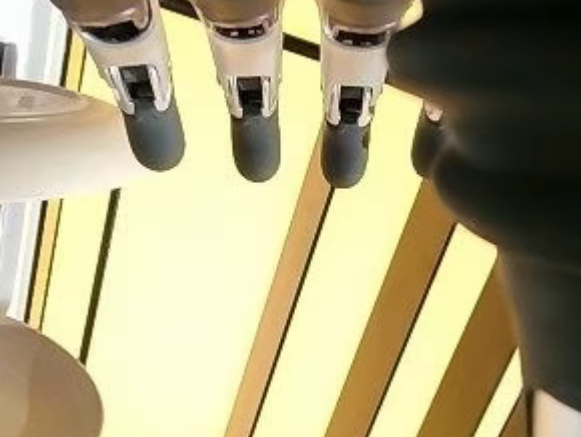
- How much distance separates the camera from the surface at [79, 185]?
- around 28 centimeters
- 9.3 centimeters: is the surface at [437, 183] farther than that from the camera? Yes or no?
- no
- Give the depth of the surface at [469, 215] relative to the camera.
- around 7 centimeters
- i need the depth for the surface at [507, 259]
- around 7 centimeters
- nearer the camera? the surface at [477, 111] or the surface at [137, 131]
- the surface at [477, 111]
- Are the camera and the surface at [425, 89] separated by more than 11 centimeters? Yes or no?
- no
